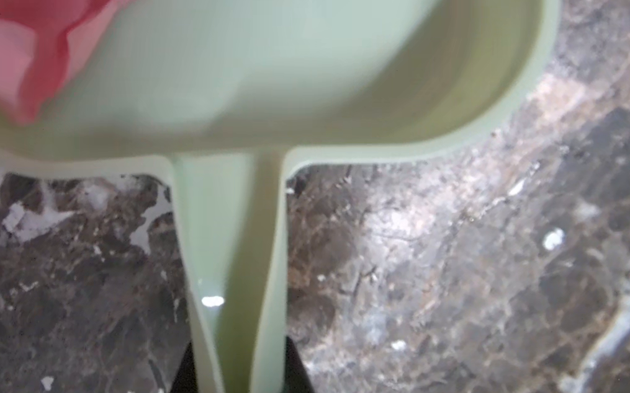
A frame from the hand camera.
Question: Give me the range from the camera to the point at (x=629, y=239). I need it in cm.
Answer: About 12.8 centimeters.

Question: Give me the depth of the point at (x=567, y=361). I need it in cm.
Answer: About 13.7 centimeters.

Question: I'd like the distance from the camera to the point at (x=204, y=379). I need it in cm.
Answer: About 8.0 centimeters.

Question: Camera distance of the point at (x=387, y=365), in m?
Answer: About 0.134 meters.

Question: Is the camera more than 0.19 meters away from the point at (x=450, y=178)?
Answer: No.

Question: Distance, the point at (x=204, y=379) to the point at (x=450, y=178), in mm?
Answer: About 77 millimeters.

